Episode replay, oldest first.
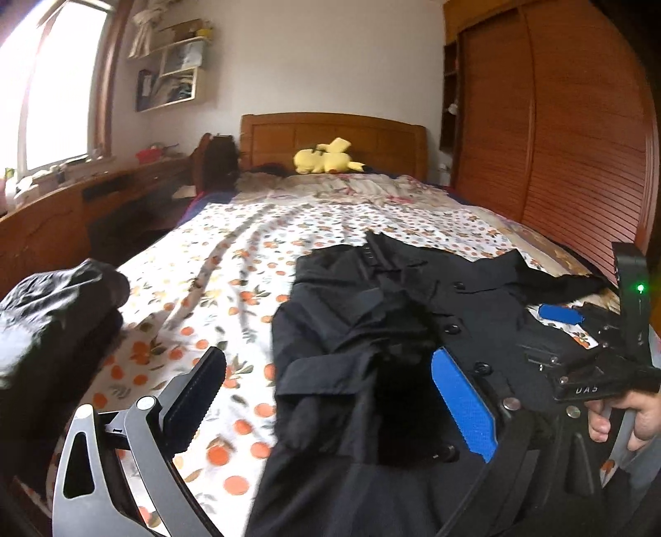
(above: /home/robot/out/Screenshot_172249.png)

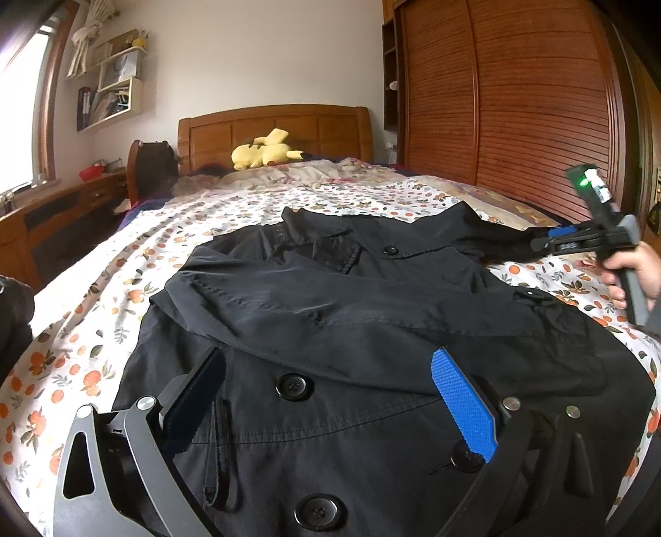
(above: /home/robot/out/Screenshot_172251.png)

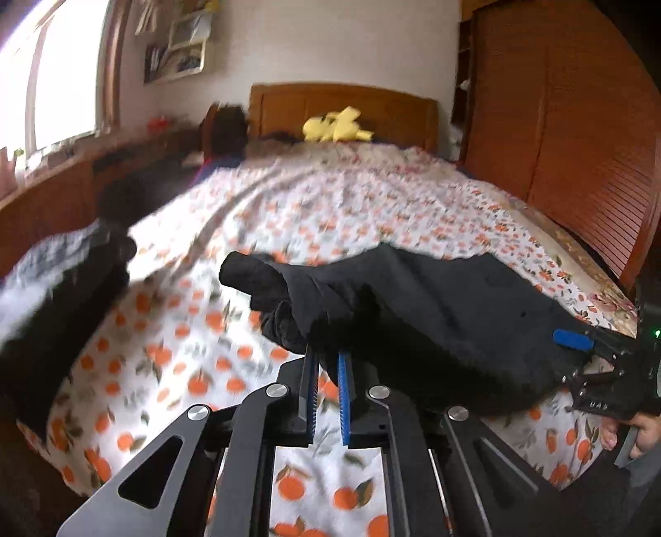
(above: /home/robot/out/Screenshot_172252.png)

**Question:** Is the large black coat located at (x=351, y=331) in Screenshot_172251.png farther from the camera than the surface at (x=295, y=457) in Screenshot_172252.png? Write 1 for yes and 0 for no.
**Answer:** 1

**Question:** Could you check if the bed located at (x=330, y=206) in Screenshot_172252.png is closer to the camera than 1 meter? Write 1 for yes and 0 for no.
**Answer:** 1

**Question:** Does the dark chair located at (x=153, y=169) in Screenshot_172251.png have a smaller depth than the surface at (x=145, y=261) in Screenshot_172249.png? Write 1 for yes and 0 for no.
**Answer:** 0

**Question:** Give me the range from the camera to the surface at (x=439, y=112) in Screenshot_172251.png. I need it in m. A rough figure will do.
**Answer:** 1.1 meters

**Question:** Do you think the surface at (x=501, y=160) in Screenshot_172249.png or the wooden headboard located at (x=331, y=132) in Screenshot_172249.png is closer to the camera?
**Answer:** The surface at (x=501, y=160) in Screenshot_172249.png

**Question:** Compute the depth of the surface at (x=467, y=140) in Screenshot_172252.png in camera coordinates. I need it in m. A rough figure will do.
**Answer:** 1.4 meters

